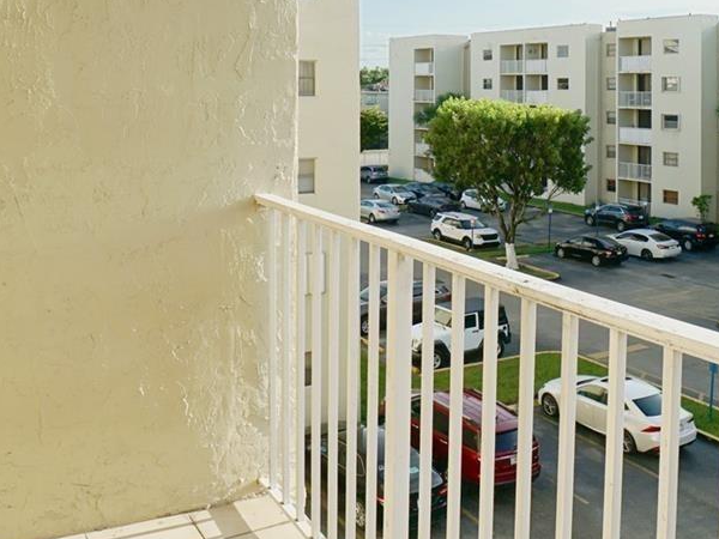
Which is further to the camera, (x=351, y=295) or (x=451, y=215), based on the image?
(x=451, y=215)

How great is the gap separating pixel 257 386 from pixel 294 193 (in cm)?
59

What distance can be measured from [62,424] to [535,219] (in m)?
30.8

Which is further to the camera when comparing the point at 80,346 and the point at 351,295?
the point at 80,346

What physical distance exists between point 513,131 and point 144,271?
2240cm

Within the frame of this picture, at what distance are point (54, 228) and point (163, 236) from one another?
0.29 metres

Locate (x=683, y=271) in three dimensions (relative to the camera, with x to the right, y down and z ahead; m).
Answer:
(9.11, -0.01, 23.67)

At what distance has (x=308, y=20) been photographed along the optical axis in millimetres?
16738

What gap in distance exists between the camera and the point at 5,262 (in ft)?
7.58

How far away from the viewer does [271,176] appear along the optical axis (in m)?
2.54

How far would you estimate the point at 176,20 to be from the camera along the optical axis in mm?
2379

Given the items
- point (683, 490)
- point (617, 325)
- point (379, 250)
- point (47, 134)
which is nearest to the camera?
point (617, 325)

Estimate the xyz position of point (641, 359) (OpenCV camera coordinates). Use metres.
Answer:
(5.80, 1.79, 17.54)

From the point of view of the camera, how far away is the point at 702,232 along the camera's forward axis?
26.3 metres

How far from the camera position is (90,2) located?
7.49ft

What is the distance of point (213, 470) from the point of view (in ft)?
8.61

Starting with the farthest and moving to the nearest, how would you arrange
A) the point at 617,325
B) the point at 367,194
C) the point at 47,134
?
the point at 367,194
the point at 47,134
the point at 617,325

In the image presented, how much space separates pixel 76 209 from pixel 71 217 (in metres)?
0.03

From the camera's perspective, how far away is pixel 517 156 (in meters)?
24.3

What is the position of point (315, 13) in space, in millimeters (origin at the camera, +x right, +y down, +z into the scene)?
(-873, -5208, 16820)

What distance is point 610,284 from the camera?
72.3ft

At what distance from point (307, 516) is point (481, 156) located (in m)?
22.5

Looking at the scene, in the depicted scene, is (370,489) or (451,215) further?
(451,215)
